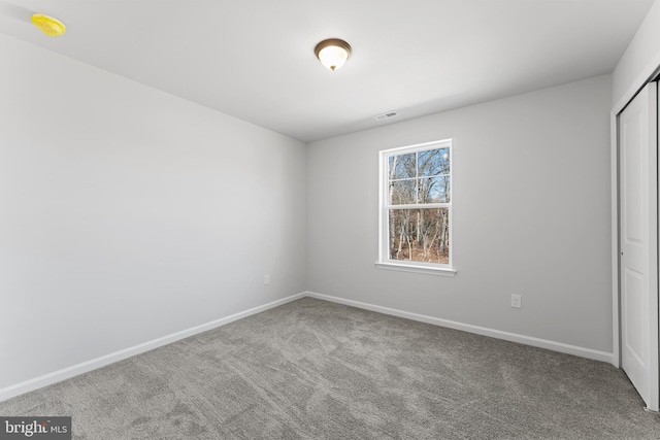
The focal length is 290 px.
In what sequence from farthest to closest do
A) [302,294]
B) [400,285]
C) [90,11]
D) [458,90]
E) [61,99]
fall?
[302,294], [400,285], [458,90], [61,99], [90,11]

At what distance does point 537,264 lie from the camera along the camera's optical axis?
277 cm

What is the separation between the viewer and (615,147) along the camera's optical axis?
2363 mm

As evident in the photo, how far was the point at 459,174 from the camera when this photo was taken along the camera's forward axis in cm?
322

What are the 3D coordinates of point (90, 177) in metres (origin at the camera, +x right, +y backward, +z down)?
(-1.99, -2.38, -0.35)

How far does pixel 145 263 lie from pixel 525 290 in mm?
3696

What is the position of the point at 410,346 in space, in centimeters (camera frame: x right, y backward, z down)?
(78, -277, 122)

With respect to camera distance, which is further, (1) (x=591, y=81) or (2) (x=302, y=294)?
(2) (x=302, y=294)

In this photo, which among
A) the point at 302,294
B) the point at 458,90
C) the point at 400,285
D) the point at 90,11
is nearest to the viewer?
the point at 90,11

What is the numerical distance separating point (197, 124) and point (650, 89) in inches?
147

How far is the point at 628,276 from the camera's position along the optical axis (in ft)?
7.18

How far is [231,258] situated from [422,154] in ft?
8.91

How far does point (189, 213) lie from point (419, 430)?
2.78m

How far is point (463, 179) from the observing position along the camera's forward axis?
3.20 metres

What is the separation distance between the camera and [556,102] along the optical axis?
269cm

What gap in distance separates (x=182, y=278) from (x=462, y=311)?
3054 mm

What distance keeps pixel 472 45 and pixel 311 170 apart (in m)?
2.83

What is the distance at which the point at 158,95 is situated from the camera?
111 inches

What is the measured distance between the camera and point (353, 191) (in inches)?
161

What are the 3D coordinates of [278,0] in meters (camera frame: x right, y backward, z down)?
(-0.30, -1.69, -1.30)

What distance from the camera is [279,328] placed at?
3236mm

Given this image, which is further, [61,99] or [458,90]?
[458,90]

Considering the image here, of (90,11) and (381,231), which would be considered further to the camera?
(381,231)
